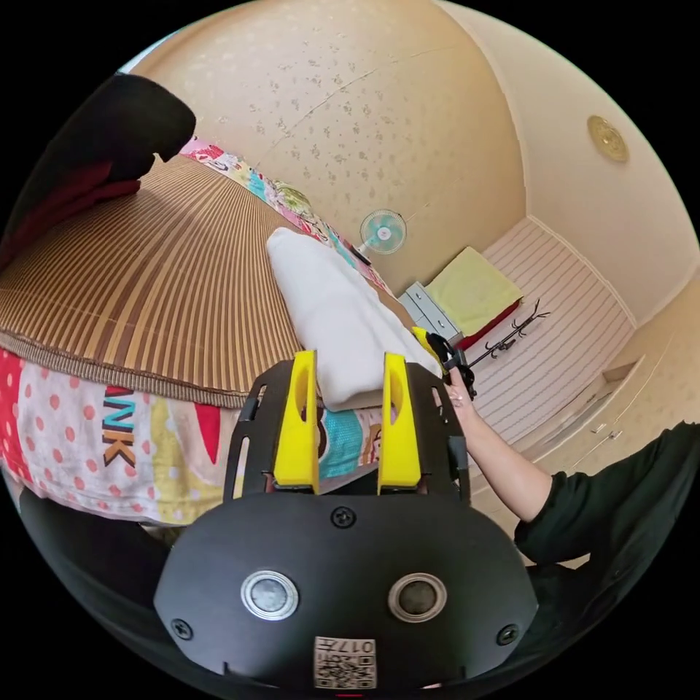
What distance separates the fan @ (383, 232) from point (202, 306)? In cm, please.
190 centimeters
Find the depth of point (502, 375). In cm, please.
249 centimeters
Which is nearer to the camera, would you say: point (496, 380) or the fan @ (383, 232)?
the fan @ (383, 232)
